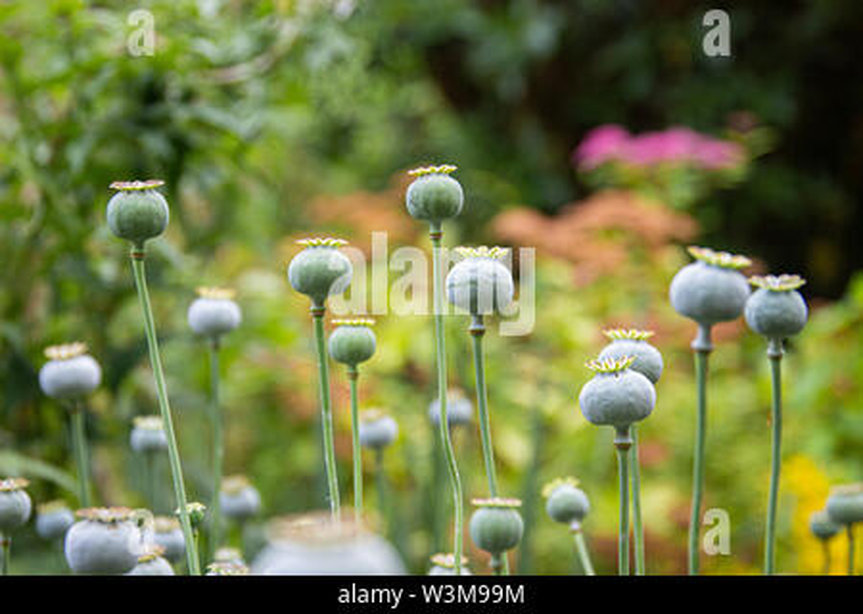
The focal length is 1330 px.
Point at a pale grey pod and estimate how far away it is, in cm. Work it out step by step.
Location: (102, 547)
Endpoints: (66, 549), (139, 545)
Size in pixels = √((139 - 66)² + (549 - 545)²) = 73 px
True size ≈ 3.6 cm
Distance = focal length × true size / size in pixels = 1330 × 3.6 / 73 = 65.6 cm
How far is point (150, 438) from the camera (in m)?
0.901
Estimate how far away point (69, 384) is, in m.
0.810
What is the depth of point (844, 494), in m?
0.769
